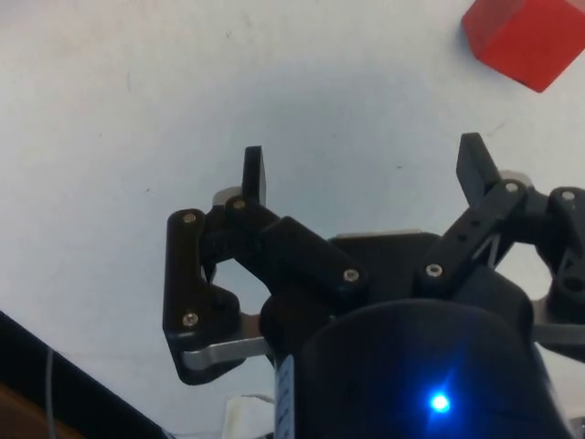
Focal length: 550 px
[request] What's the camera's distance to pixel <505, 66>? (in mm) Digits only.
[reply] 317
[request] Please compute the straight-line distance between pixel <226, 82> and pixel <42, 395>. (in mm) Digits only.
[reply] 665
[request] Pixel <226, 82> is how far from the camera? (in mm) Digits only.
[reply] 388
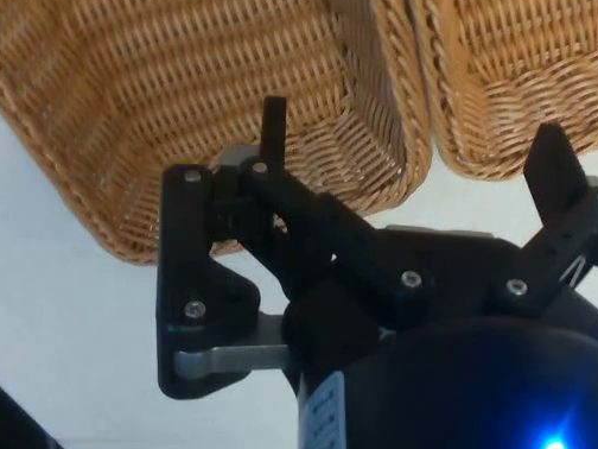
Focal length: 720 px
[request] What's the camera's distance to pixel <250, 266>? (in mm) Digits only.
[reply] 528
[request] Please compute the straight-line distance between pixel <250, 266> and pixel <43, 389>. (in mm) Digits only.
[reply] 217
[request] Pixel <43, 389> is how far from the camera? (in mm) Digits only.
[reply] 605
